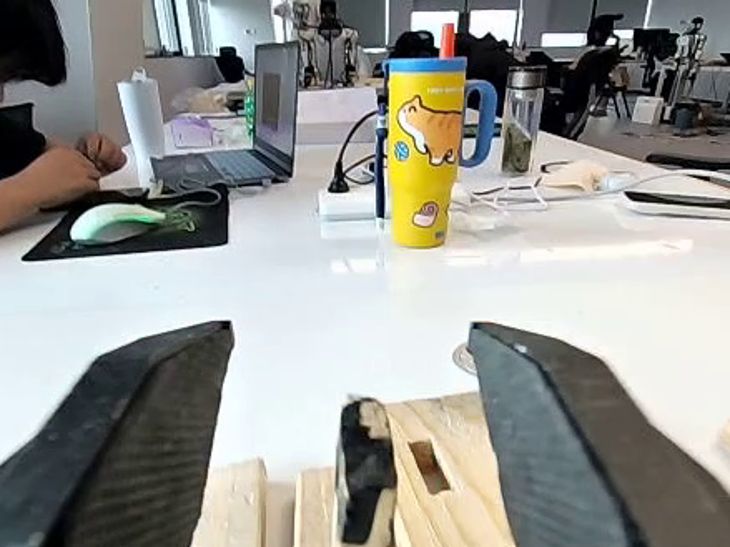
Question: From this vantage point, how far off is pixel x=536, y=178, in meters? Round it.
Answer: About 0.92 meters.

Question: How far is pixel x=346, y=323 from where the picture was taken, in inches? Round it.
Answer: About 17 inches.

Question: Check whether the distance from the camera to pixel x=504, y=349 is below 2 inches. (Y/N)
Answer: N.

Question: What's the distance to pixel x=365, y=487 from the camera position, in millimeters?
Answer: About 74 millimeters.

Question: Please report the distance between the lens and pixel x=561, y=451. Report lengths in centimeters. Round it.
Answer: About 6 centimeters.

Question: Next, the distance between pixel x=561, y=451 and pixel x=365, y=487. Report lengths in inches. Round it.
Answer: About 1 inch.

